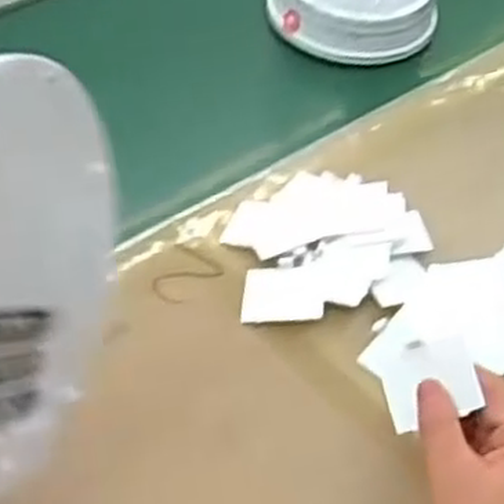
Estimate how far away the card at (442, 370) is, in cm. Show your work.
Opposite edges: (384, 395), (476, 367)
True span ≈ 5.6 cm
Span in pixels = sqrt((476 - 384)^2 + (395 - 367)^2) = 96 px
Focal length ≈ 910 px
Distance from the camera = focal length * true span / span in pixels = 910 * 5.6 / 96 = 53.1 cm
